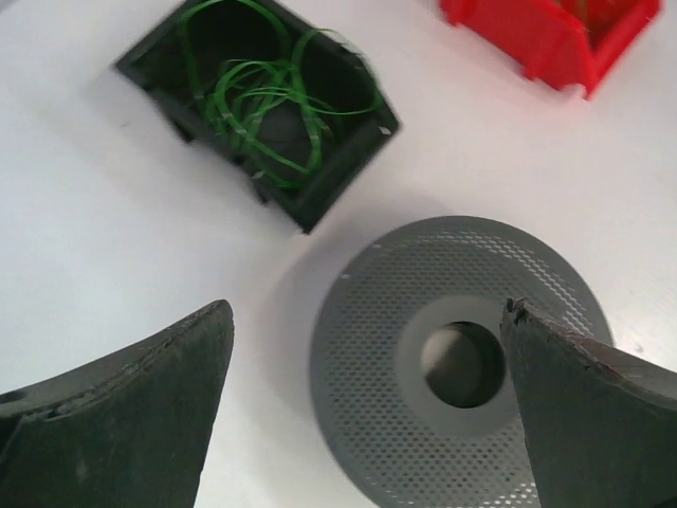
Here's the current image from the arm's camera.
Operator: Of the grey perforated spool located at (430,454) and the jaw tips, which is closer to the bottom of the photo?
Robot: the grey perforated spool located at (430,454)
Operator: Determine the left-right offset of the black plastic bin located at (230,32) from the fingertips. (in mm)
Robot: left by 114 mm
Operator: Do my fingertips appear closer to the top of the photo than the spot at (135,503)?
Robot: yep
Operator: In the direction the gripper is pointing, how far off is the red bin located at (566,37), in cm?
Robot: about 27.8 cm
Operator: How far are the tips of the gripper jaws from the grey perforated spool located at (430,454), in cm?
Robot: about 17.0 cm
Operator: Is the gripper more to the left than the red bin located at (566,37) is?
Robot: yep
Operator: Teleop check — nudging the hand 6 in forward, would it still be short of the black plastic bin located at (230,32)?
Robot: yep
